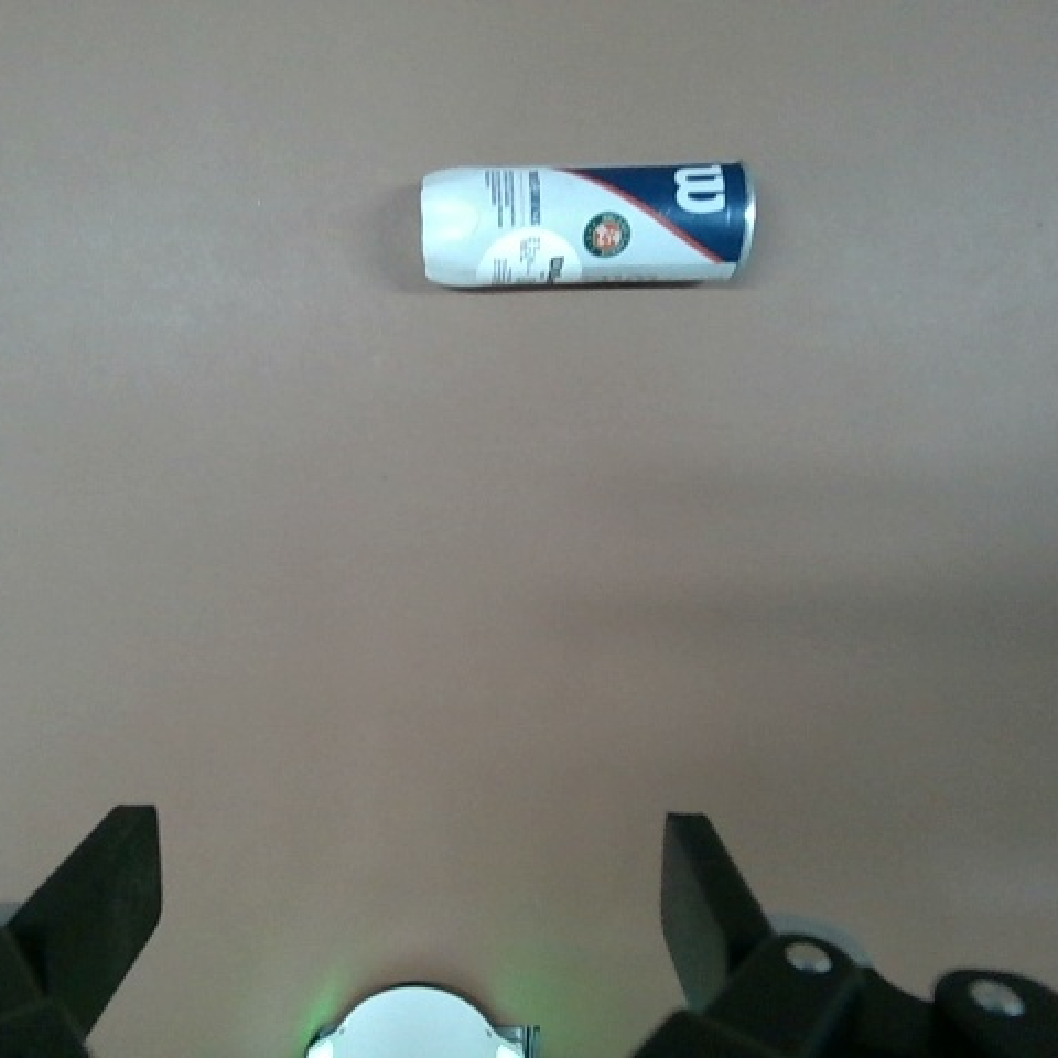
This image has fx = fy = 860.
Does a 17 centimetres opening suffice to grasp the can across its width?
Yep
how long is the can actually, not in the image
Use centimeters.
21.3 centimetres
